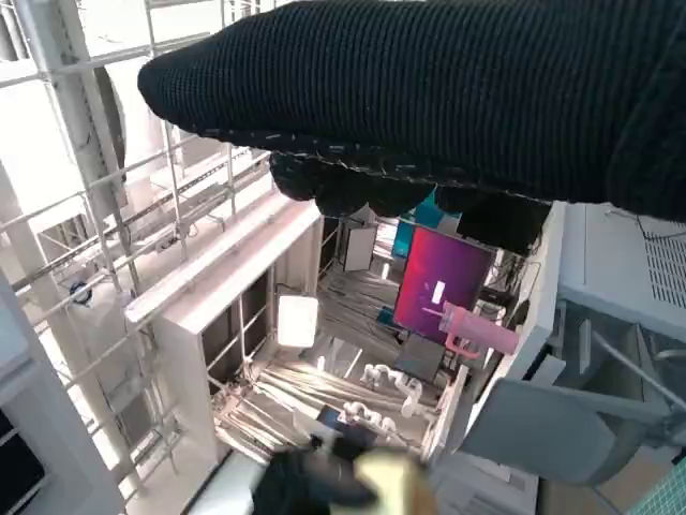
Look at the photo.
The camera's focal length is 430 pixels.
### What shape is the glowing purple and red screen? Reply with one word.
Rectangular

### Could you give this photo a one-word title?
Workspace

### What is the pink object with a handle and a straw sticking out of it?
A tumbler cup

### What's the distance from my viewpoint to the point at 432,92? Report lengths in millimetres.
about 61 mm

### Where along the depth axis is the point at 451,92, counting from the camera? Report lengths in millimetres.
about 61 mm

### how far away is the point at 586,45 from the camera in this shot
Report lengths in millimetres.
about 53 mm

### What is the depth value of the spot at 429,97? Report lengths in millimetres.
about 62 mm

